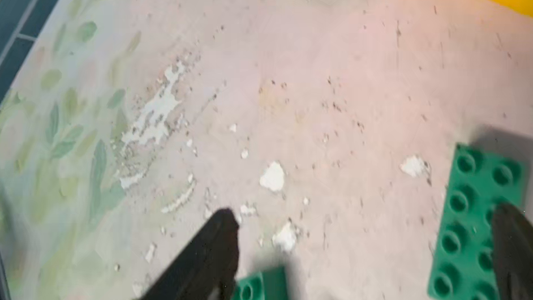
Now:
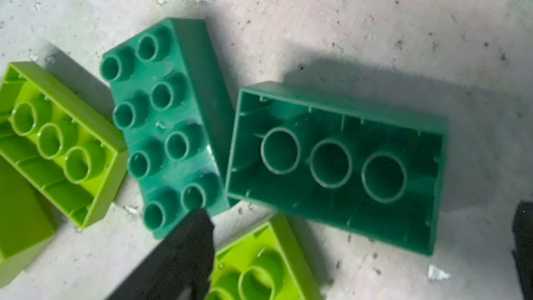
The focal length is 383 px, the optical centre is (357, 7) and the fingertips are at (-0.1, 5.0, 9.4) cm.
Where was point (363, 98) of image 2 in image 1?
out of view
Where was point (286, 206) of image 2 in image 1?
out of view
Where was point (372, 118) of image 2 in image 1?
out of view
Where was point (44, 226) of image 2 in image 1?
out of view
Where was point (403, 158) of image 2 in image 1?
out of view
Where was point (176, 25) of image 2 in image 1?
[264, 277]
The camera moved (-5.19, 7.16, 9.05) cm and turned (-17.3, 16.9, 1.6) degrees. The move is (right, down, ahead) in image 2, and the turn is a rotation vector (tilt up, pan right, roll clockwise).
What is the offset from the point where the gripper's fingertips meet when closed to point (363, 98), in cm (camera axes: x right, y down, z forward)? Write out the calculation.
In image 1: out of view, so can't triangulate
Depth by eye ≈ 13.3 cm
Right of the camera ≈ 0.2 cm
Down from the camera ≈ 3.0 cm
From the fingertips = (right, down, depth) − fingertips = (0.2, 3.0, 13.3) − (-0.1, 5.0, 9.4) = (0.3, -2.0, 3.9) cm
If I closed now, would that point be between the fingertips? no
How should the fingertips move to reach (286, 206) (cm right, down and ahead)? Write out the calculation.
In image 1: out of view, so can't triangulate
Depth by eye ≈ 11.3 cm
Right of the camera ≈ -2.1 cm
Down from the camera ≈ 5.5 cm
From the fingertips = (right, down, depth) − fingertips = (-2.1, 5.5, 11.3) − (-0.1, 5.0, 9.4) = (-2.0, 0.5, 1.9) cm
If I closed now, would that point be between the fingertips? maybe
